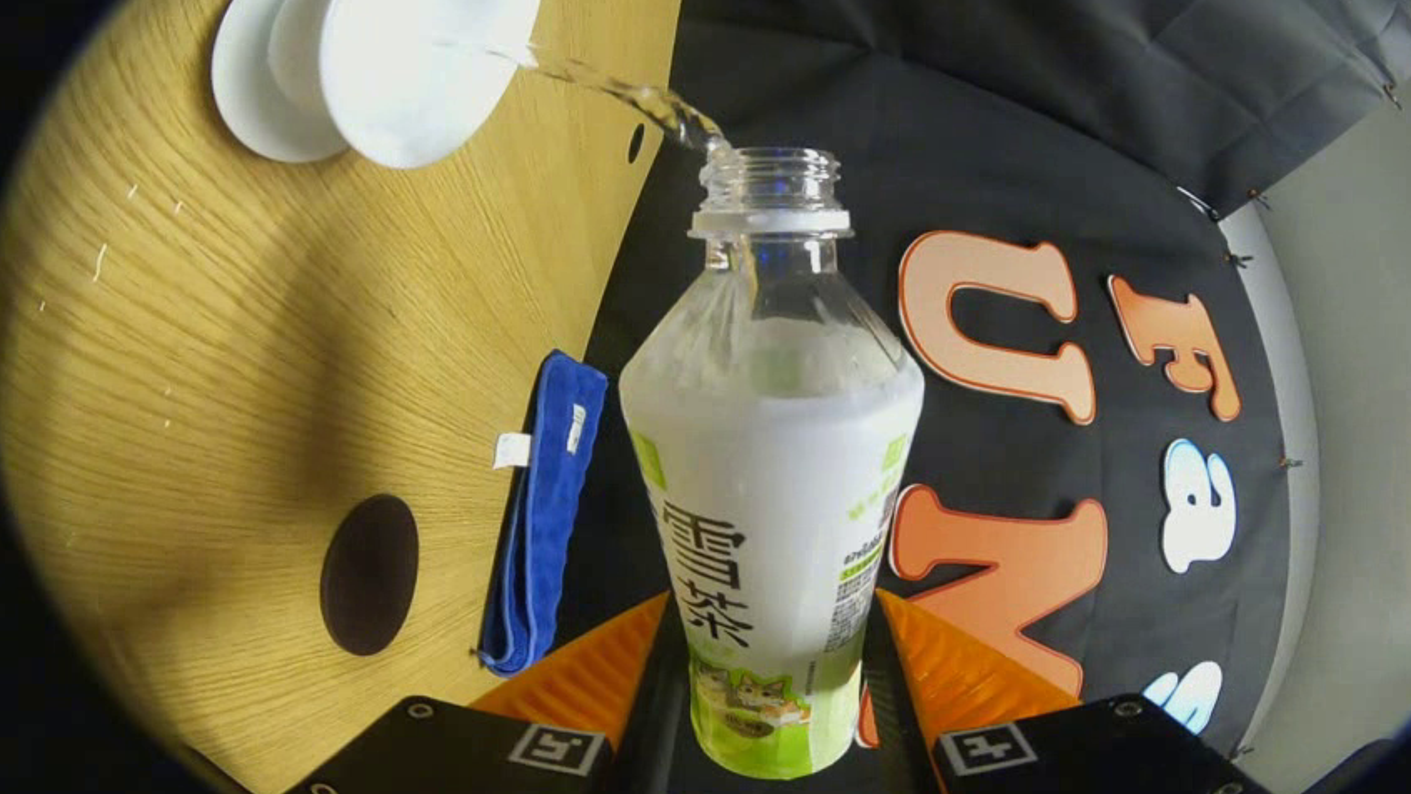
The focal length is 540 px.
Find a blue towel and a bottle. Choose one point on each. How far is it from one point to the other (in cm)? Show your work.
Blue towel: at (569, 381), depth ~ 46.6 cm
Bottle: at (769, 386), depth ~ 8.1 cm
Gap in the image plane ~ 18.3 cm
Depth gap = 46.6 - 8.1 = 38.5 cm
Total distance = sqrt(gap in the image plane**2 + depth gap**2) = sqrt(18.3**2 + 38.5**2) = 42.6 cm
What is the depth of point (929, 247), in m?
0.69
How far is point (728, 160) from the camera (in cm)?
8.8
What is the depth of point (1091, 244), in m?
0.78
